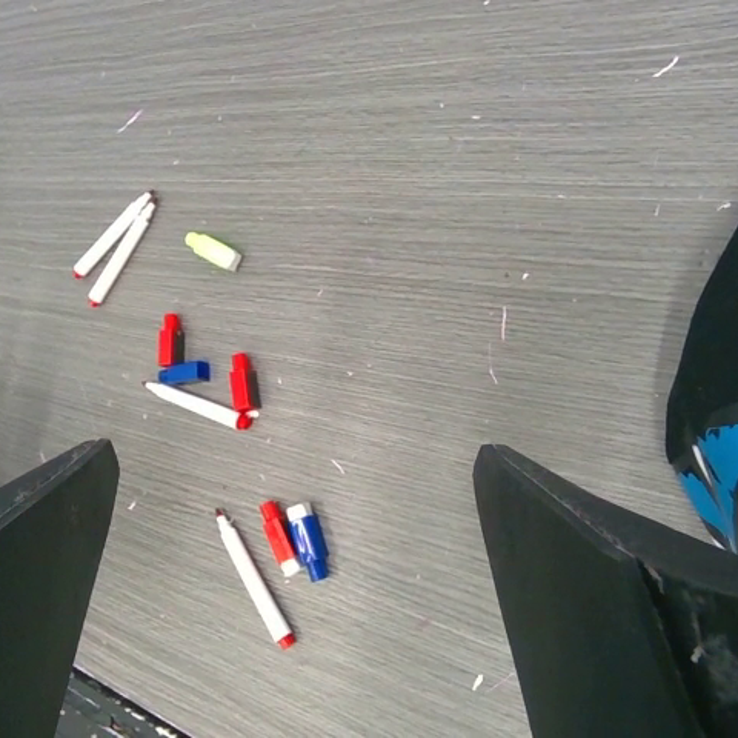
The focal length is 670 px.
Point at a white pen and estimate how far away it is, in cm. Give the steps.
Location: (232, 541)
Edges: (217, 516), (288, 646)
Apparent span = sqrt((288 - 217)^2 + (646 - 516)^2) = 148 px
Physical span: about 8.1 cm
Distance = focal length * physical span / apparent span = 670 * 8.1 / 148 = 36.7 cm
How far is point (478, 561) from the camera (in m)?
0.316
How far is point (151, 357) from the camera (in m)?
0.436
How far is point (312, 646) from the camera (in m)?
0.353
